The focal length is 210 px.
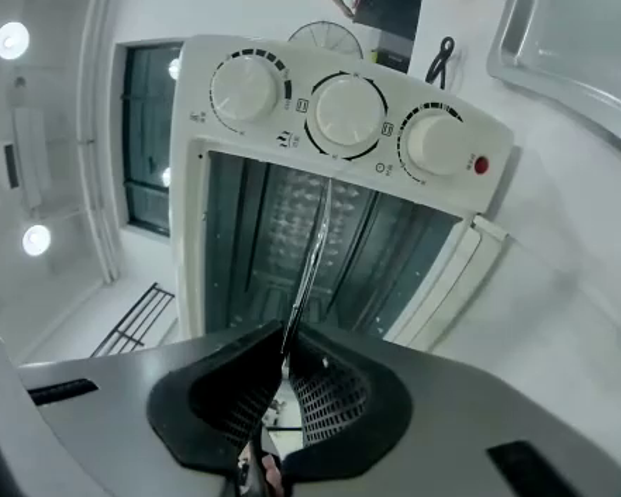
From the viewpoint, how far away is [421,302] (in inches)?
7.69

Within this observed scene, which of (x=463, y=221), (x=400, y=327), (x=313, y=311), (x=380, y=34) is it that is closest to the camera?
(x=463, y=221)

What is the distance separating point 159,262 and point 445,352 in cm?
463.4

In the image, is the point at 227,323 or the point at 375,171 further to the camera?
the point at 227,323

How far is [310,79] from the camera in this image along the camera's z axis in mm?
101

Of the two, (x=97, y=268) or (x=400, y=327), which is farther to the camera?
(x=97, y=268)

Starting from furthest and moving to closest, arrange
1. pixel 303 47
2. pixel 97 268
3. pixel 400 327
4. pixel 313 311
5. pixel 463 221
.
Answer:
1. pixel 97 268
2. pixel 313 311
3. pixel 400 327
4. pixel 463 221
5. pixel 303 47

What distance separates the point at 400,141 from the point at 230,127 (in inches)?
4.25

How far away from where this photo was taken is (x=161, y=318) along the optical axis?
336.2 centimetres

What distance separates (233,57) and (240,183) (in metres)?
0.118

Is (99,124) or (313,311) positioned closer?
(313,311)

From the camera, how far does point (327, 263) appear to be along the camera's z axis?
1.503 feet

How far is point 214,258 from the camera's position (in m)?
0.204

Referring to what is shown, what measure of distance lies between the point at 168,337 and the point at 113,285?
6.275ft

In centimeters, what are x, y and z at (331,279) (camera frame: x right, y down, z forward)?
(4.6, 6.8, 47.0)

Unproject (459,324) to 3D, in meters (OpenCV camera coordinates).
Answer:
(0.133, 0.070, 0.171)

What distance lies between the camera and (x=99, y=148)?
2.446 meters

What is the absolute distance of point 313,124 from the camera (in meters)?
0.115

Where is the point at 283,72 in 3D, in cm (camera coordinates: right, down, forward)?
(-1.3, -10.2, 9.9)

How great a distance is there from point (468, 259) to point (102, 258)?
5297mm

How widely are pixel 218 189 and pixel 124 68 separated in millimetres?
4580

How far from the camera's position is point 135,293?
3.588 m

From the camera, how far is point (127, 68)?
2040mm
